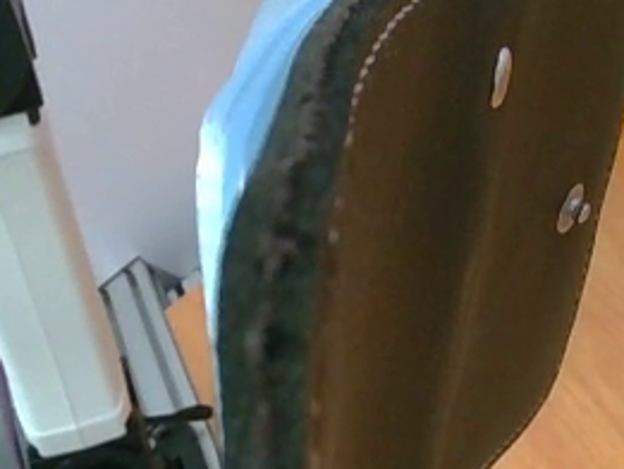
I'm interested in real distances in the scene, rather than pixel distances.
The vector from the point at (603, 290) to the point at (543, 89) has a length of 17.6in.
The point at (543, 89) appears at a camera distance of 5.3in.
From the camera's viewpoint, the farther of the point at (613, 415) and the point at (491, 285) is the point at (613, 415).
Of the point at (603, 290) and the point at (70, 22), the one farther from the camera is the point at (70, 22).
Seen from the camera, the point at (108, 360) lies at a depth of 19.0in.
